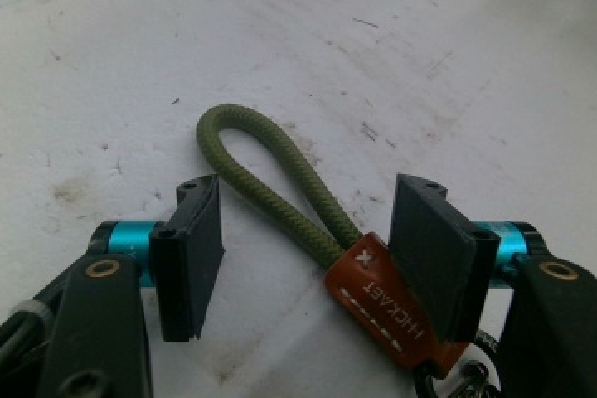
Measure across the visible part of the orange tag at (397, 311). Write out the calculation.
Real size ≈ 3.7 cm
Endpoints: (344, 255), (448, 366)
Size in pixels = √((448 − 344)² + (366 − 255)²) = 152 px
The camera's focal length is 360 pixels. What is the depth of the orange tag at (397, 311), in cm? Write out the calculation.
Distance = focal length × real size ÷ size in pixels = 360 × 3.7 ÷ 152 = 8.8 cm
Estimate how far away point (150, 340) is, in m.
0.090
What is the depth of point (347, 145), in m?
0.135
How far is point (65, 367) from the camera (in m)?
0.045
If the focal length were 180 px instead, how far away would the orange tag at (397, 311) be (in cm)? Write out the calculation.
Distance = focal length × real size ÷ size in pixels = 180 × 3.7 ÷ 152 = 4.4 cm
